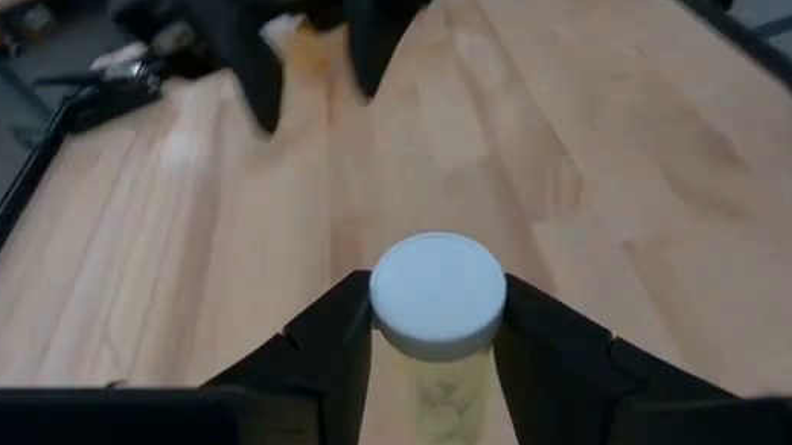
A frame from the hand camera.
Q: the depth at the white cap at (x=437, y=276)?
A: 9.6 centimeters from the camera.
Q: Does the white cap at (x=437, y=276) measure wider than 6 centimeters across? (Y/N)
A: N
